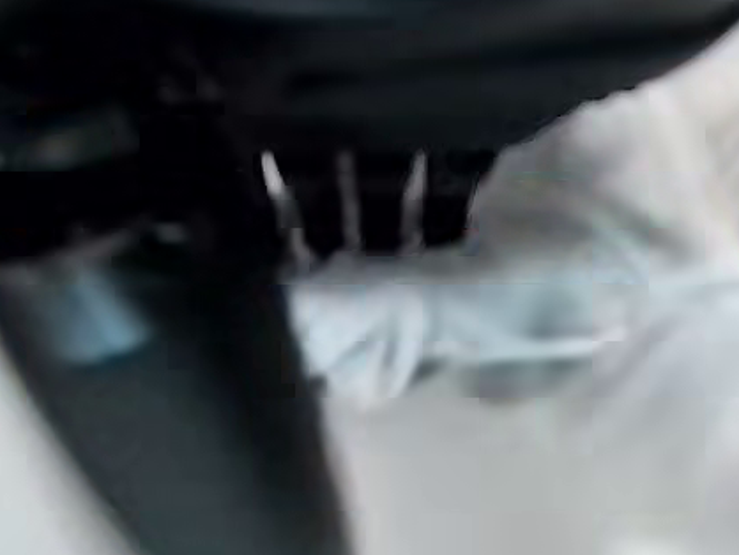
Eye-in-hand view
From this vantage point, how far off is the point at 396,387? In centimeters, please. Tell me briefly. 13.2 centimetres.
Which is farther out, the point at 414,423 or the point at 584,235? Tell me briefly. That would be the point at 414,423.
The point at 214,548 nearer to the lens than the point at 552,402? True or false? true
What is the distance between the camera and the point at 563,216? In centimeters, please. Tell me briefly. 11.9 centimetres.
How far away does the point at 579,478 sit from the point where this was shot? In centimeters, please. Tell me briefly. Close to 14.0 centimetres.
